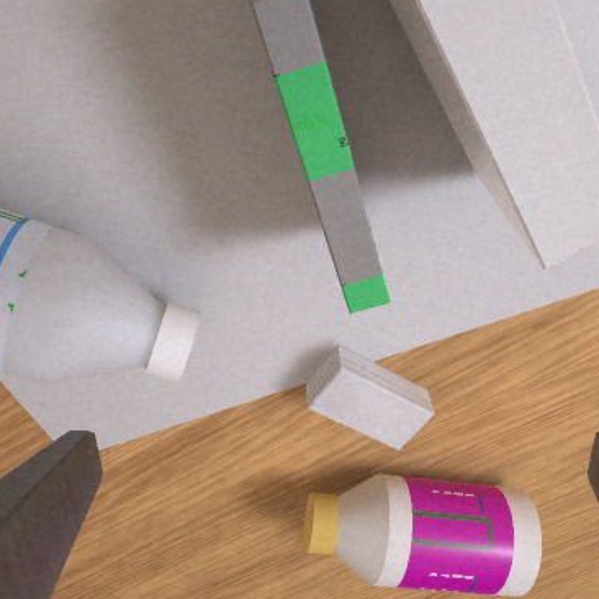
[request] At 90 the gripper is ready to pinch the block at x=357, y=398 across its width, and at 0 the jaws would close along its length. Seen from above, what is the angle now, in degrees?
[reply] 34 deg
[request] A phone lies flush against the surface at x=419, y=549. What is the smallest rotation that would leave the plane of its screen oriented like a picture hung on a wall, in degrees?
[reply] 55 deg
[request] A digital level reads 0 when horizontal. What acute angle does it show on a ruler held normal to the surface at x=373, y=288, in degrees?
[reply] 89 deg
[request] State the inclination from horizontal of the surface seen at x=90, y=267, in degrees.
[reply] 78 deg
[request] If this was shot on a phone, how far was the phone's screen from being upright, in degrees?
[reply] 59 deg
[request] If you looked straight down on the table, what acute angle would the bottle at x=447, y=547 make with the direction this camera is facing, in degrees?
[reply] 79 deg
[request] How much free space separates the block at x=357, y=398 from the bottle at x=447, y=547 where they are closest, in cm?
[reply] 2.1 cm
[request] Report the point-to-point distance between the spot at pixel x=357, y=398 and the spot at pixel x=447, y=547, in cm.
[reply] 8.8 cm
